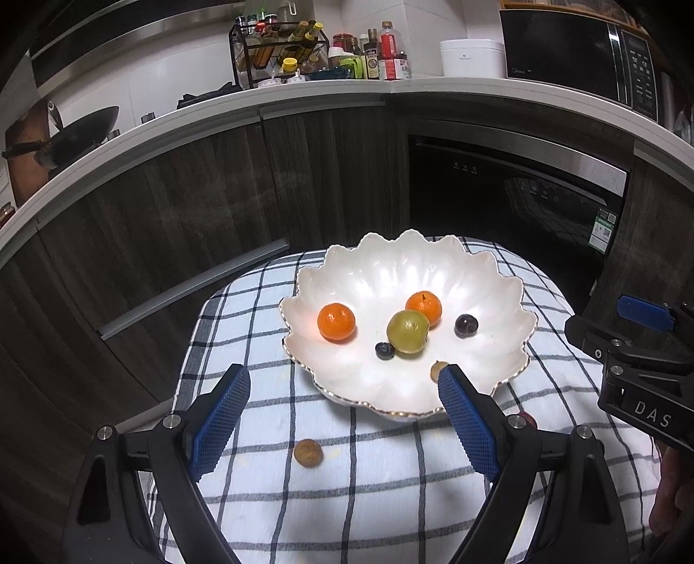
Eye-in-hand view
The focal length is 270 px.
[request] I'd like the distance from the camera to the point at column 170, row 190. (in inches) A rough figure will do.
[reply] 18
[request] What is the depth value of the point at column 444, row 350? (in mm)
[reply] 290
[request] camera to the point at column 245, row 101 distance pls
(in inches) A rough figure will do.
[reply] 17
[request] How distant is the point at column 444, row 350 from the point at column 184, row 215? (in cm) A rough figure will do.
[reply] 57
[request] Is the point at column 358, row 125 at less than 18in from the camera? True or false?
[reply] false
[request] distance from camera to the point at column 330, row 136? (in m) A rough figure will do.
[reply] 0.59
